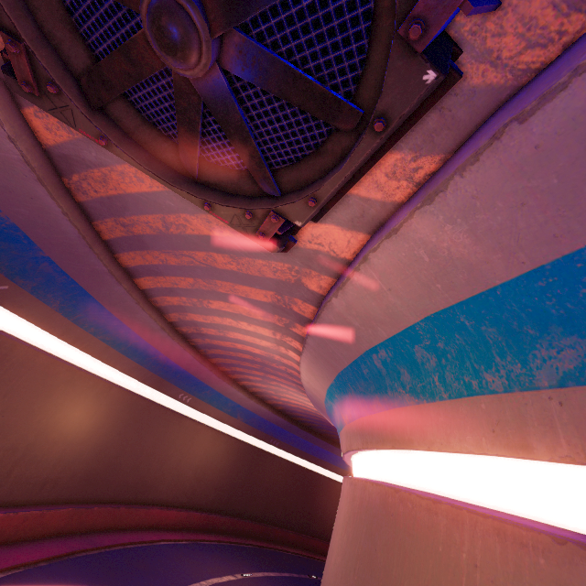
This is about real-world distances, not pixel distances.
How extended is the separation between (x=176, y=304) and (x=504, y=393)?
44.3 ft

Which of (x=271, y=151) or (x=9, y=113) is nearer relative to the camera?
(x=271, y=151)

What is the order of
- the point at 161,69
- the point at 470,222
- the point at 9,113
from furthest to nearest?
1. the point at 9,113
2. the point at 161,69
3. the point at 470,222

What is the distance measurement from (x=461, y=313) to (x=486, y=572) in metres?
3.77

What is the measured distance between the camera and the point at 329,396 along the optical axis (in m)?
12.6

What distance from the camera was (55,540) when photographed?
1512 centimetres

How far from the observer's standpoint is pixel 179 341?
17.8m

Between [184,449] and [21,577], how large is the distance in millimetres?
12911

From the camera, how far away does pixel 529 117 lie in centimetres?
301

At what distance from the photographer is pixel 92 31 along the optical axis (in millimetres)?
4387

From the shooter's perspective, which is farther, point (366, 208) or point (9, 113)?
point (9, 113)

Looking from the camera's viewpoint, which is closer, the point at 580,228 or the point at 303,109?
the point at 580,228

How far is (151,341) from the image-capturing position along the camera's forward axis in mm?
17312

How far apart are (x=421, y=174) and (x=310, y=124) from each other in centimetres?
185

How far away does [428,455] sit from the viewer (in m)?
6.68

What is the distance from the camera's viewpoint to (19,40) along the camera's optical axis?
164 inches

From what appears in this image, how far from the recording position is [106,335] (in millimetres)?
15367

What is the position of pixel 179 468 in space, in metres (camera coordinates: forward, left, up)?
(24.27, 9.37, -14.52)

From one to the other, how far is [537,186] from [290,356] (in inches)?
503

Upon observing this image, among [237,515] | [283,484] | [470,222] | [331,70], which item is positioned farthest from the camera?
[283,484]

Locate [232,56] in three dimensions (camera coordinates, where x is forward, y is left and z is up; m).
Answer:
(3.75, 0.78, 3.03)

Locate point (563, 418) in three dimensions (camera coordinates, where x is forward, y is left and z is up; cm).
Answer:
(378, -349, -162)

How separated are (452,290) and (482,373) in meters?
1.46
